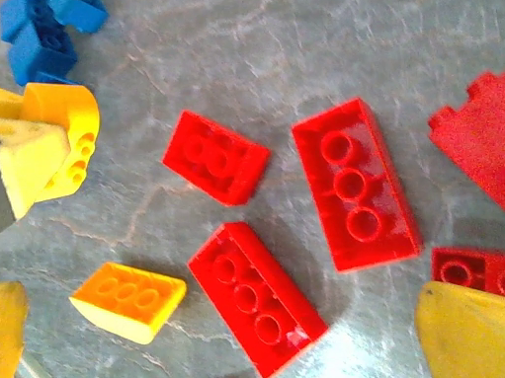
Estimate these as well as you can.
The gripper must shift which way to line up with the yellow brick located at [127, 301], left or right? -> Left.
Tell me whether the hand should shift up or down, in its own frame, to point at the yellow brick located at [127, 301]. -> Down.
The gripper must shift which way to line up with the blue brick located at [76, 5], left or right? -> Left.
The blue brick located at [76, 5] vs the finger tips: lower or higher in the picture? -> Higher.
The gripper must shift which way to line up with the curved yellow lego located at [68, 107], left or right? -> Left.
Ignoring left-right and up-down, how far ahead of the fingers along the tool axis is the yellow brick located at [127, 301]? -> About 3.3 inches.
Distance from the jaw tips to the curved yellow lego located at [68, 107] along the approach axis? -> About 4.0 inches.
